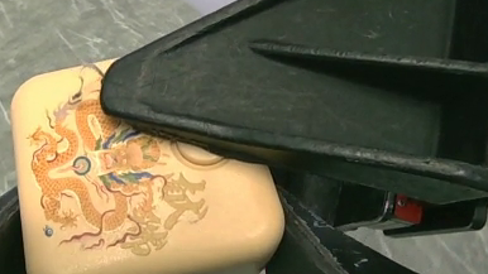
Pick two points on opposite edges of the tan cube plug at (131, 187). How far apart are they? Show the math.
True size ≈ 5.0 cm
Endpoints: (21, 209), (249, 164)
Apparent size = √((249 - 21)² + (209 - 164)²) = 232 px
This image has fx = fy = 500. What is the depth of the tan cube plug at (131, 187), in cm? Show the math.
Distance = focal length × true size / apparent size = 500 × 5.0 / 232 = 10.8 cm
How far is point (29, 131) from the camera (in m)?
0.11
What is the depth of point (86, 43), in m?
0.62
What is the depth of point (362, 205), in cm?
15.7
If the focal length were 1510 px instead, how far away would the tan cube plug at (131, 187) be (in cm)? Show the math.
Distance = focal length × true size / apparent size = 1510 × 5.0 / 232 = 32.5 cm
